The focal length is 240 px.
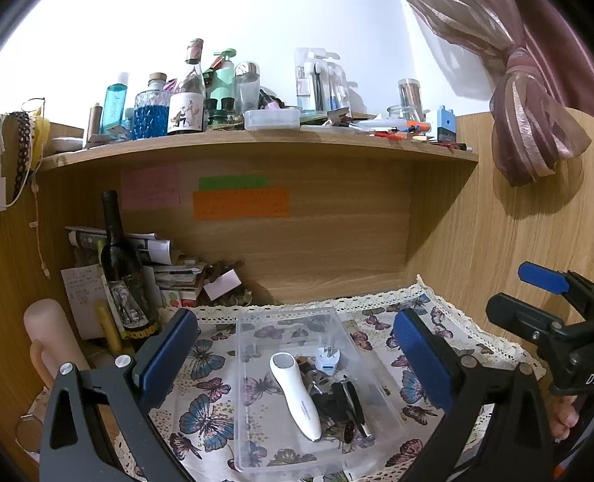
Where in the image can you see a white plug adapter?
[328, 359]

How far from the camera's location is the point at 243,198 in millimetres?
478

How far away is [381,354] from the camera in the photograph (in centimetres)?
35.9

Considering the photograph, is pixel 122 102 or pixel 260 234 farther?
pixel 260 234

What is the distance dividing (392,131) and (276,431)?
1.415 ft

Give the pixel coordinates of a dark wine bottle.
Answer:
(124,272)

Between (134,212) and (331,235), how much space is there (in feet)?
1.48

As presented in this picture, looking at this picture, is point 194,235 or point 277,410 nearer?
point 277,410

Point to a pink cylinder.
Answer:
(48, 334)

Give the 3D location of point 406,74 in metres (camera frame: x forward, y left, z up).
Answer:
(0.484, -0.302, 0.458)

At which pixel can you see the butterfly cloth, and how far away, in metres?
[203, 415], 0.224 metres

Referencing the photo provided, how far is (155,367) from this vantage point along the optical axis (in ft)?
0.21

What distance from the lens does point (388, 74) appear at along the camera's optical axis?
1.567 ft

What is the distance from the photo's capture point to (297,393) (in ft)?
0.83

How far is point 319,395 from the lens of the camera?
0.27m

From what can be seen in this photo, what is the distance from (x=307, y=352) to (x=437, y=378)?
1.116ft

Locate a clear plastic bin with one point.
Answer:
[257,384]

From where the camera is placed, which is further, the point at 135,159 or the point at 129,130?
the point at 135,159

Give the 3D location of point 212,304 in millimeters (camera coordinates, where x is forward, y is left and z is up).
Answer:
(433, 165, -124)

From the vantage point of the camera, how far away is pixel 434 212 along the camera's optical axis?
0.47 meters

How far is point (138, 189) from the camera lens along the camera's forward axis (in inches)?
16.47

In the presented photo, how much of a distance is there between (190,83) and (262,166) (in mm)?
237
